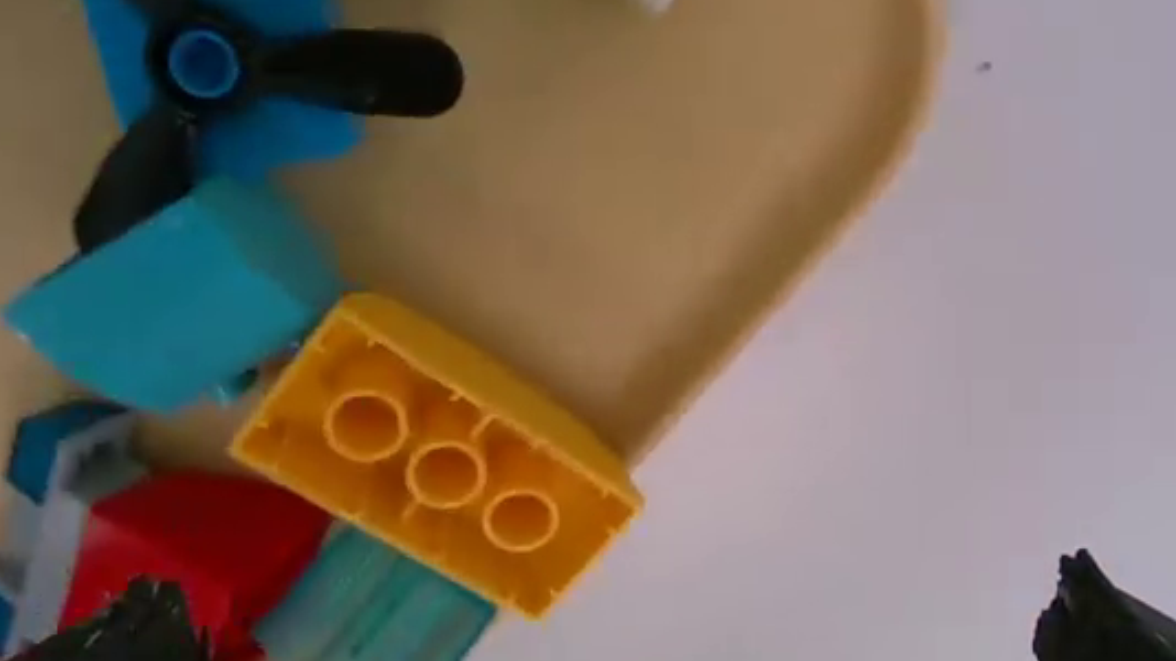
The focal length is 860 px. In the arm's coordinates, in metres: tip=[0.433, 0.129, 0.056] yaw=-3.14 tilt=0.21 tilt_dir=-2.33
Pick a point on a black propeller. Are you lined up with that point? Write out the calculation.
Black propeller: at (355, 73)
Going straight down, the gripper lands at: (553, 394)
Error right in the image ≈ -0.029 m
Error up in the image ≈ 0.058 m
Image right, in the arm's axes = (cos(yaw), sin(yaw)) = (cos(-3.14), sin(-3.14)) = (-1.000, -0.002)
Image up, in the arm's axes = (-sin(yaw), cos(yaw)) = (0.002, -1.000)
Move = error right × image right + error up × image up = -0.029 × (-1.000, -0.002) + 0.058 × (0.002, -1.000) = (0.029, -0.058) m
Target = tip + move = (0.433, 0.129) + (0.029, -0.058) = (0.462, 0.071) m
Distance to move = √(0.029² + (-0.058)²) = 0.065 m
Lined up (within 0.02 m)? 0.065 ≥ 0.02, so no
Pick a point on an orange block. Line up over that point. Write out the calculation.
Orange block: at (443, 452)
Going straight down, the gripper lands at: (553, 394)
Error right in the image ≈ -0.021 m
Error up in the image ≈ -0.007 m
Image right, in the arm's axes = (cos(yaw), sin(yaw)) = (cos(-3.14), sin(-3.14)) = (-1.000, -0.002)
Image up, in the arm's axes = (-sin(yaw), cos(yaw)) = (0.002, -1.000)
Move = error right × image right + error up × image up = -0.021 × (-1.000, -0.002) + (-0.007) × (0.002, -1.000) = (0.021, 0.007) m
Target = tip + move = (0.433, 0.129) + (0.021, 0.007) = (0.454, 0.136) m
Distance to move = √(0.021² + 0.007²) = 0.022 m
Lined up to begin with (within 0.02 m)? 0.022 ≥ 0.02, so no
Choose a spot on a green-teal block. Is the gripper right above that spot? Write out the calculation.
Green-teal block: at (377, 631)
Going straight down, the gripper lands at: (553, 394)
Error right in the image ≈ -0.034 m
Error up in the image ≈ -0.040 m
Image right, in the arm's axes = (cos(yaw), sin(yaw)) = (cos(-3.14), sin(-3.14)) = (-1.000, -0.002)
Image up, in the arm's axes = (-sin(yaw), cos(yaw)) = (0.002, -1.000)
Move = error right × image right + error up × image up = -0.034 × (-1.000, -0.002) + (-0.040) × (0.002, -1.000) = (0.034, 0.040) m
Target = tip + move = (0.433, 0.129) + (0.034, 0.040) = (0.467, 0.169) m
Distance to move = √(0.034² + 0.040²) = 0.052 m
Lined up (within 0.02 m)? 0.052 ≥ 0.02, so no
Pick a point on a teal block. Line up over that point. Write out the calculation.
Teal block: at (170, 311)
Going straight down, the gripper lands at: (553, 394)
Error right in the image ≈ -0.058 m
Error up in the image ≈ 0.025 m
Image right, in the arm's axes = (cos(yaw), sin(yaw)) = (cos(-3.14), sin(-3.14)) = (-1.000, -0.002)
Image up, in the arm's axes = (-sin(yaw), cos(yaw)) = (0.002, -1.000)
Move = error right × image right + error up × image up = -0.058 × (-1.000, -0.002) + 0.025 × (0.002, -1.000) = (0.058, -0.025) m
Target = tip + move = (0.433, 0.129) + (0.058, -0.025) = (0.491, 0.104) m
Distance to move = √(0.058² + (-0.025)²) = 0.063 m
Lined up to begin with (within 0.02 m)? 0.063 ≥ 0.02, so no
